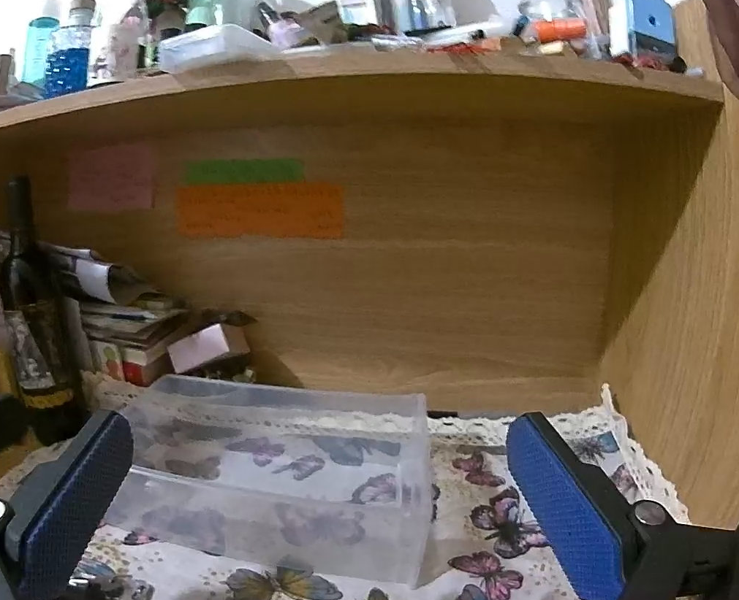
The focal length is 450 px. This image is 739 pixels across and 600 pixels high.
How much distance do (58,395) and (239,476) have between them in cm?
21.3

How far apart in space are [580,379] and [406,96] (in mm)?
393

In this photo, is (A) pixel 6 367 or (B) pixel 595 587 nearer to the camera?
(B) pixel 595 587

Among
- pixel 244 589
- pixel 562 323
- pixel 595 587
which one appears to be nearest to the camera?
pixel 595 587

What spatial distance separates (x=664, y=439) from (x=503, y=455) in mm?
166

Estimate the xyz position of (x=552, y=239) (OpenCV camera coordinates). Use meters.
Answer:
(0.209, -0.067, 0.481)

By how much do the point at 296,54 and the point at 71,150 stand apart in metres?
0.43

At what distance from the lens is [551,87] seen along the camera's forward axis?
0.27 metres

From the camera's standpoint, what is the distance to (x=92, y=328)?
0.42m

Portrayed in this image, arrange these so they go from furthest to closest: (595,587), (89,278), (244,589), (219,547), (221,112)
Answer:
(89,278)
(221,112)
(219,547)
(244,589)
(595,587)

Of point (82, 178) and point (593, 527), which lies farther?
point (82, 178)

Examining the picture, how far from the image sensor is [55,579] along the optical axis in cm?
5.8

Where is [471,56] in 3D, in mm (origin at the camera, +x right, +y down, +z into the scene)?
(68, -151, 248)

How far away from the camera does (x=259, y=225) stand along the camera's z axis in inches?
19.91

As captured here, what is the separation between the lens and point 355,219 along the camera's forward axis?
1.627 feet

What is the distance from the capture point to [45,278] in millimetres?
369

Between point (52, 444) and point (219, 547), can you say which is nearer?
point (219, 547)

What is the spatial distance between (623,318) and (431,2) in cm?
39.2

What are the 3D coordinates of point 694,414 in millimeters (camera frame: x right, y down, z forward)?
(264, 91, 285)

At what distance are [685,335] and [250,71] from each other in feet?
1.28

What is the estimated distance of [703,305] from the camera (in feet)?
0.94

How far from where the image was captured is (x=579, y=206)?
0.47 m

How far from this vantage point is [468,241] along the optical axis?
0.49 metres
